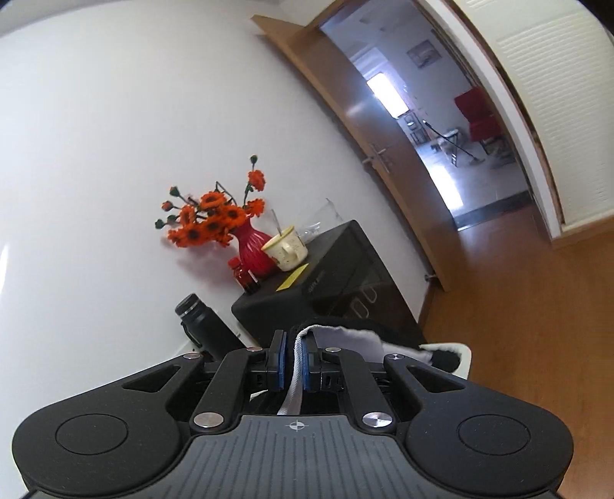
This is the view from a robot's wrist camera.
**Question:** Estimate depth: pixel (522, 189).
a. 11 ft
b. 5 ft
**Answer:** b

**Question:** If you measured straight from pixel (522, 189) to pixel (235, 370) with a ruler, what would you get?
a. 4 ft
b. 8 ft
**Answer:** b

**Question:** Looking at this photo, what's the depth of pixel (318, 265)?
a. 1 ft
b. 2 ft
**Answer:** b

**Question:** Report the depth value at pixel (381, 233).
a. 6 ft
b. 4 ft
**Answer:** b

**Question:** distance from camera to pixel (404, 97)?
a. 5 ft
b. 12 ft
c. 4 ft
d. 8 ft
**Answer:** d

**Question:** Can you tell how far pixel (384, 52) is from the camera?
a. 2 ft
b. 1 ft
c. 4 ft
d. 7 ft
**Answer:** d

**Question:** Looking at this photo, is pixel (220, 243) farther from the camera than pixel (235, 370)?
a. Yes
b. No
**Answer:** a

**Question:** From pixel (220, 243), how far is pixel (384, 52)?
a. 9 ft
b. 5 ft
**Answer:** a

